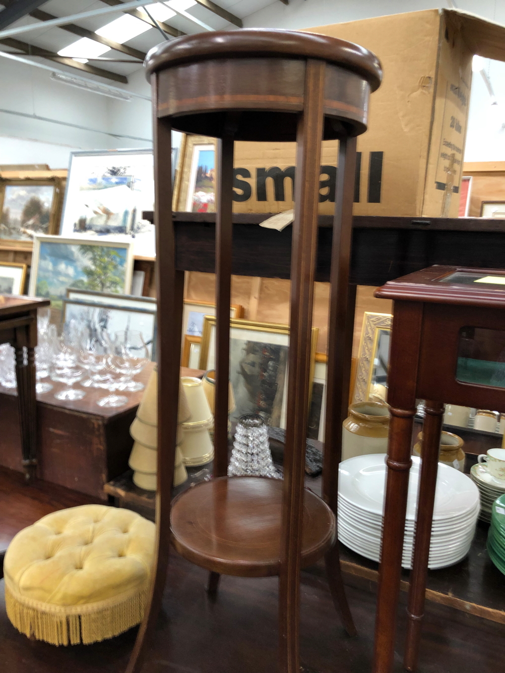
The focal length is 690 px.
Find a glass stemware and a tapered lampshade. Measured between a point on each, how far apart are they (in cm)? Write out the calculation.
Glass stemware: pixel (132, 356), depth ≈ 184.8 cm
Tapered lampshade: pixel (211, 388), depth ≈ 154.6 cm
Difference across the image ≈ 24.1 cm
Depth difference = 184.8 − 154.6 = 30.2 cm
Straight-line distance = √(difference across the image² + depth difference²) = √(24.1² + 30.2²) = 38.6 cm
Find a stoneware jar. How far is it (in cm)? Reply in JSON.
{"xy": [365, 429], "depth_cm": 128.7}
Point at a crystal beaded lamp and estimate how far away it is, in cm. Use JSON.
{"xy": [251, 449], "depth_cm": 121.2}
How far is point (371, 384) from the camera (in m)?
1.879
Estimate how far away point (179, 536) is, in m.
0.941
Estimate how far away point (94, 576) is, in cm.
101.5
